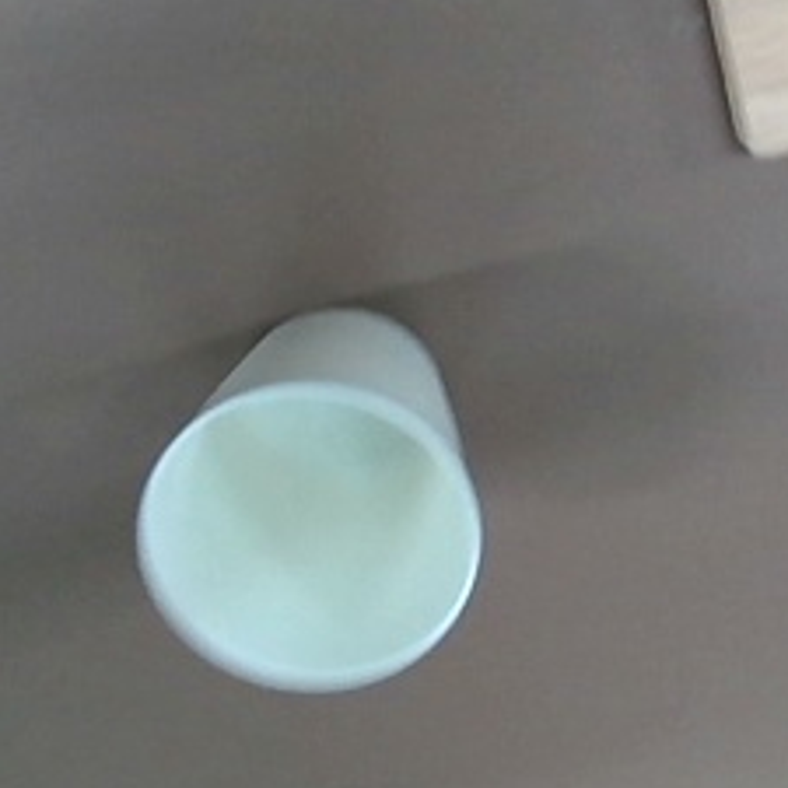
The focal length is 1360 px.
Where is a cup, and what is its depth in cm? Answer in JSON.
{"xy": [341, 464], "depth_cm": 37.4}
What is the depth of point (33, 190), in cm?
35.6
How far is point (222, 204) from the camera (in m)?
0.361
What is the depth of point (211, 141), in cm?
35.5
